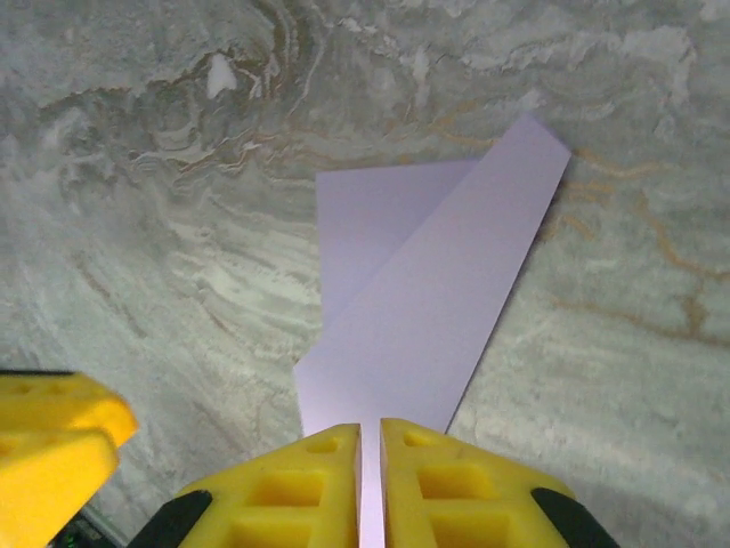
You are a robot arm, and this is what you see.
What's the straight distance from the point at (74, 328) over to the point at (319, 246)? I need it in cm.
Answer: 29.7 centimeters
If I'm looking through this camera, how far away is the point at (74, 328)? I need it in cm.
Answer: 35.9 centimeters
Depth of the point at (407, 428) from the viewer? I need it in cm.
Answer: 8.5 centimeters
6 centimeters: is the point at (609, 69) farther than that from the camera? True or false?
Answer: True
